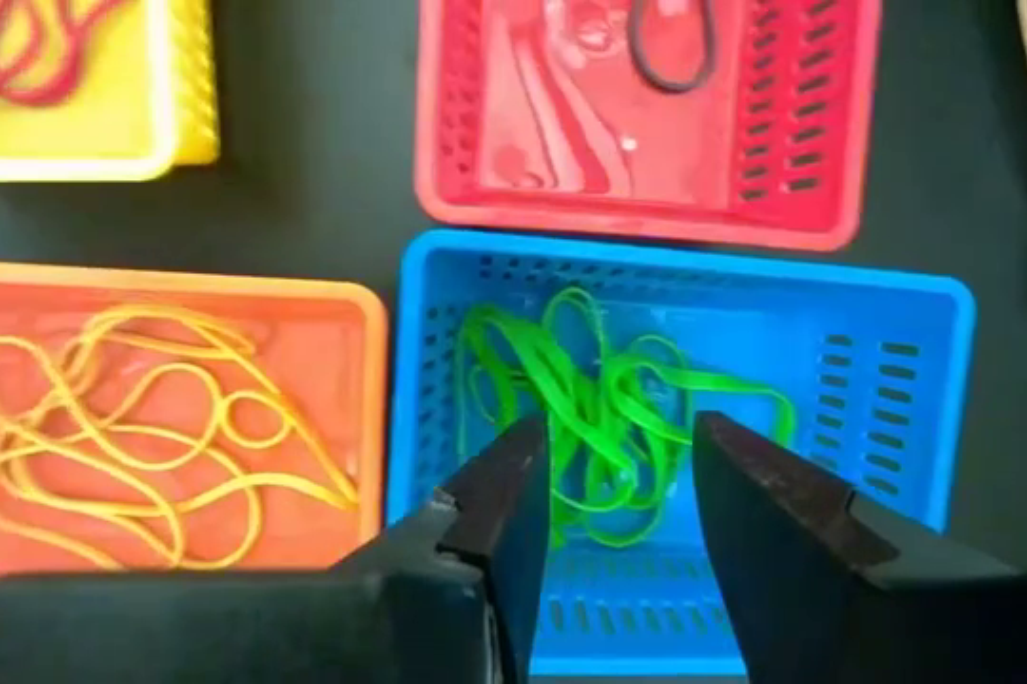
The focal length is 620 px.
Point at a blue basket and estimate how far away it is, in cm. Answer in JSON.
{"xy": [852, 335], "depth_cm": 20.4}
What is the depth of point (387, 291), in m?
0.203
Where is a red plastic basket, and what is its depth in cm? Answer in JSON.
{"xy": [561, 149], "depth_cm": 20.3}
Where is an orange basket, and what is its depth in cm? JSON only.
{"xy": [309, 542], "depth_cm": 20.3}
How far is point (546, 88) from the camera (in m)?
0.202
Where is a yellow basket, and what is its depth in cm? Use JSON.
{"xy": [130, 130], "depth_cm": 18.5}
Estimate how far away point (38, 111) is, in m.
0.181
